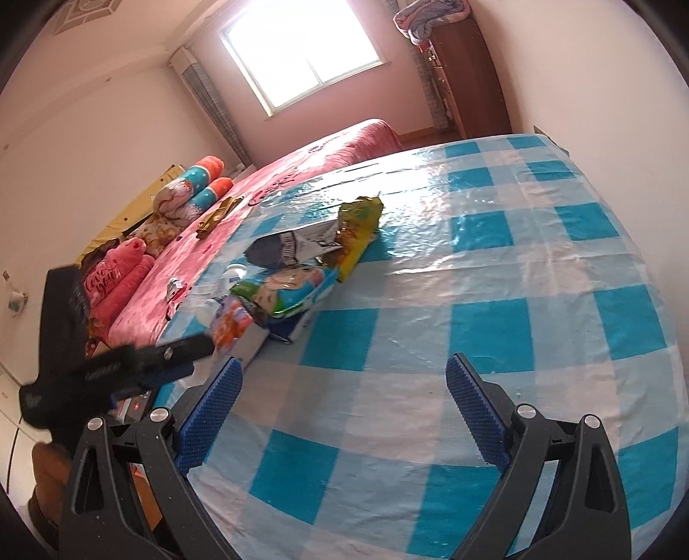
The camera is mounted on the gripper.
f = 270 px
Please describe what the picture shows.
The picture shows a bedroom seen from a gripper-mounted camera, with several colourful packages on a table covered by a blue and white checked cloth, and a bed with a pink cover beneath a bright window.

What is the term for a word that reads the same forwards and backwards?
Such a word is called a palindrome.

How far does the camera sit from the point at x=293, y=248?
227 mm.

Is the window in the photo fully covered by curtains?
No, the window is uncovered and bright light is coming through it.

